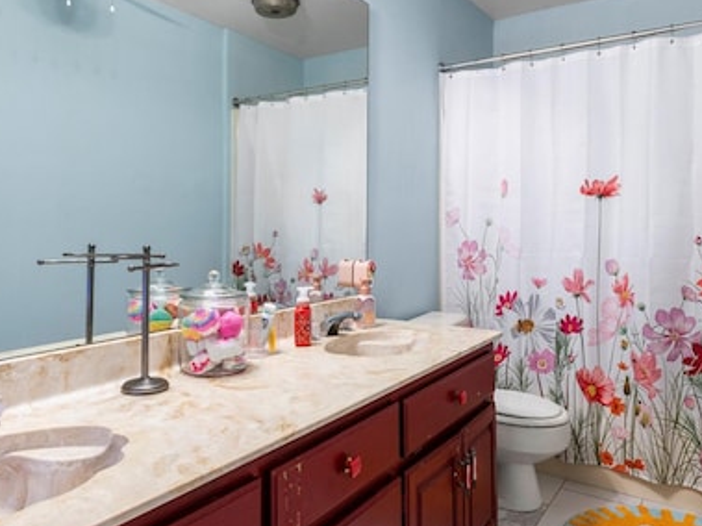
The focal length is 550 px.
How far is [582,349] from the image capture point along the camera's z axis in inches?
96.5

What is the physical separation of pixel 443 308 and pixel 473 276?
0.73 ft

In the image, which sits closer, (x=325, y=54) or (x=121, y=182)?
(x=121, y=182)

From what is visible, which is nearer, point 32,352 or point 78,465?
point 78,465

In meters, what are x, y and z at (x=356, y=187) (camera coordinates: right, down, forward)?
(0.02, -0.30, 2.15)

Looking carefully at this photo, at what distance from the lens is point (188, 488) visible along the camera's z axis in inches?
31.3

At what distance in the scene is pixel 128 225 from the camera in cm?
132

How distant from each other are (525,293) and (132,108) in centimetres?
188

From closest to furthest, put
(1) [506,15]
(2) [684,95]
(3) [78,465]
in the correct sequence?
(3) [78,465] < (2) [684,95] < (1) [506,15]

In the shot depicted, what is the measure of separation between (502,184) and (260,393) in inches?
68.7

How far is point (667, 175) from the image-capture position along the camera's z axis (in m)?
2.25

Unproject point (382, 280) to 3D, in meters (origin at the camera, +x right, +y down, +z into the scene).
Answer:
(0.13, 0.07, 2.28)

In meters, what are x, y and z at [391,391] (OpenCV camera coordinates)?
(0.09, 0.30, 1.31)

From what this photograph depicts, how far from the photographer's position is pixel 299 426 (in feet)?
3.35

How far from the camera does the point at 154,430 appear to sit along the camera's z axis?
0.99 metres

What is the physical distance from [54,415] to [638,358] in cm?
217

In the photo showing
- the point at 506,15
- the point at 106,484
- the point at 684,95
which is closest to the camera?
the point at 106,484

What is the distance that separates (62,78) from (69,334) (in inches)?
22.3

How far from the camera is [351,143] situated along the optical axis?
2130mm

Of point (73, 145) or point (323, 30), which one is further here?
point (323, 30)

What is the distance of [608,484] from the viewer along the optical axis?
2524 millimetres

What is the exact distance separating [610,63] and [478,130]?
600 millimetres

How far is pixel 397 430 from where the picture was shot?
135cm
